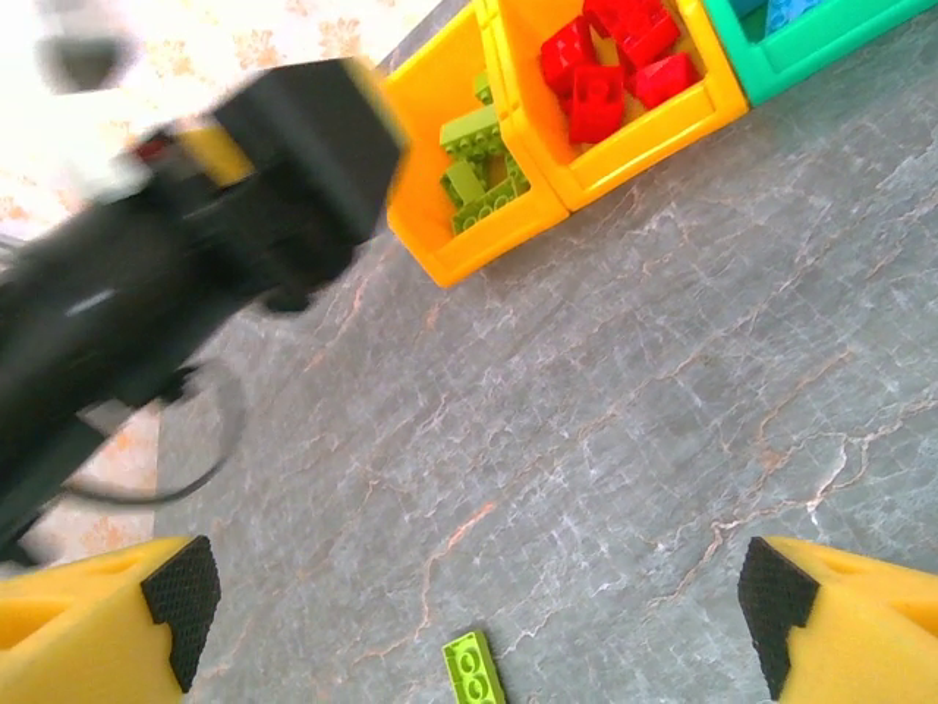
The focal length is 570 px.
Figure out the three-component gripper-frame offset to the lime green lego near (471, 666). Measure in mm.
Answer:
3 mm to the left; 285 mm down; 179 mm forward
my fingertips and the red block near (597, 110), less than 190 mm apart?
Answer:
no
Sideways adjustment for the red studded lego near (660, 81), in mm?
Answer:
114 mm to the right
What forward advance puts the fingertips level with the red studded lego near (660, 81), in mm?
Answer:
318 mm
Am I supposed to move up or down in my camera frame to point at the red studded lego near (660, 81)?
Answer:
up
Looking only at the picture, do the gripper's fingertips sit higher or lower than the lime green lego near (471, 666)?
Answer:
higher
